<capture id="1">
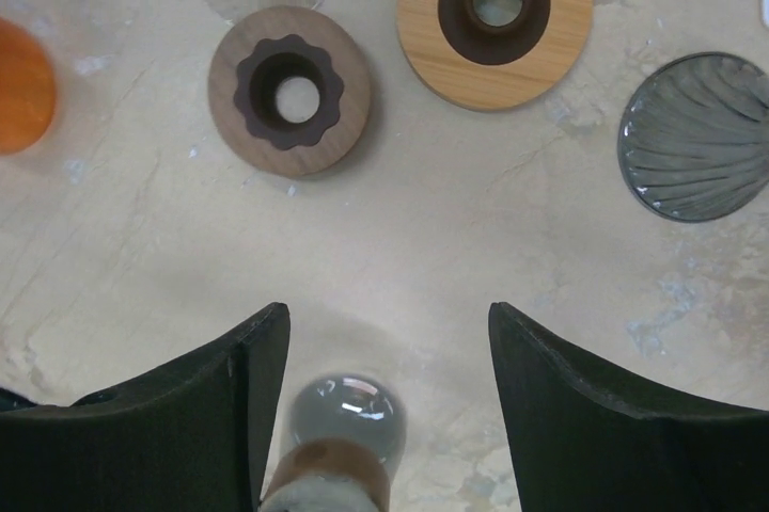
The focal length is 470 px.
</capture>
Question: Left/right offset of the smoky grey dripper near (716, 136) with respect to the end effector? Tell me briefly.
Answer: Estimate: 8.2 in right.

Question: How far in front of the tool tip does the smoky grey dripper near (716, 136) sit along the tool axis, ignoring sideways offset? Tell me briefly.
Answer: 6.5 in.

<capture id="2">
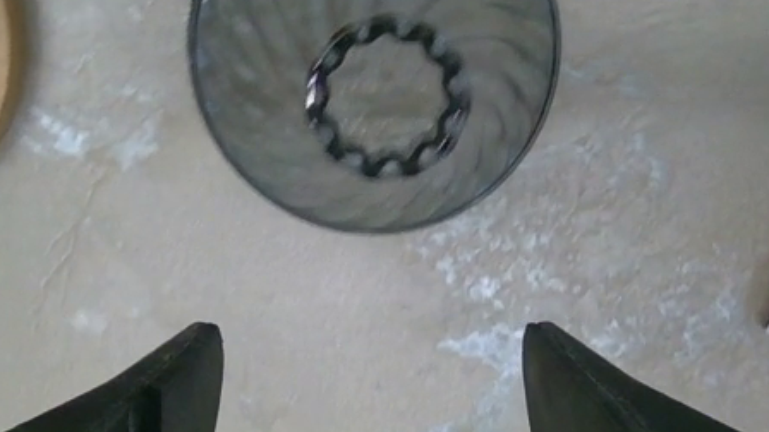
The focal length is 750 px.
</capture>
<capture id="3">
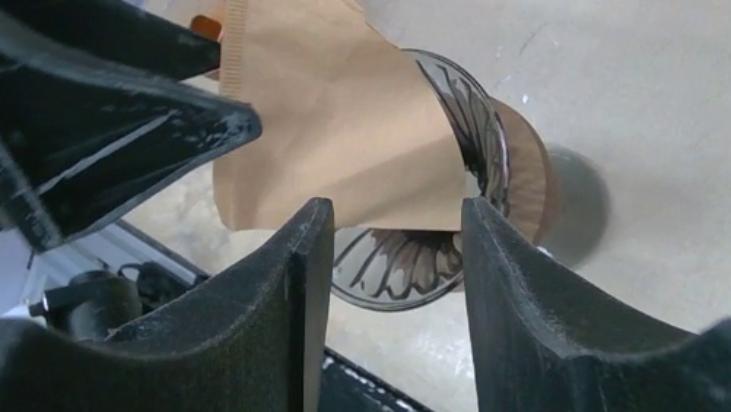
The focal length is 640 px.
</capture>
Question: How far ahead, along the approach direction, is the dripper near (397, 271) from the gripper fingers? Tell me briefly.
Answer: Roughly 1.9 in.

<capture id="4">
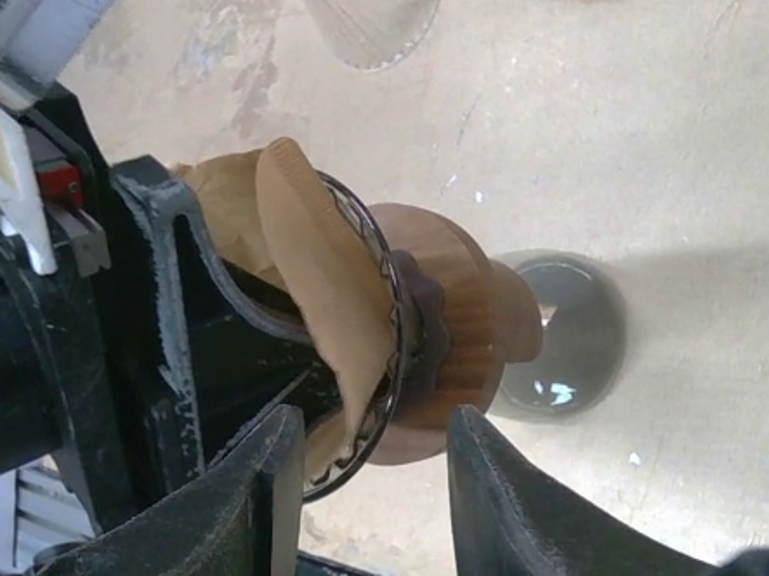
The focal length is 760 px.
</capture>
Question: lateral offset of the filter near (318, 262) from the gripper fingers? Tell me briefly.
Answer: 0.6 in left, more or less.

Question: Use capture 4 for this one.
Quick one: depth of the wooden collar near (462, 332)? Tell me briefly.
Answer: Roughly 10.2 in.

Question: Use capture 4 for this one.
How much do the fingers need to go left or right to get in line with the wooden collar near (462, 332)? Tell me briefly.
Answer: About 1.2 in right.

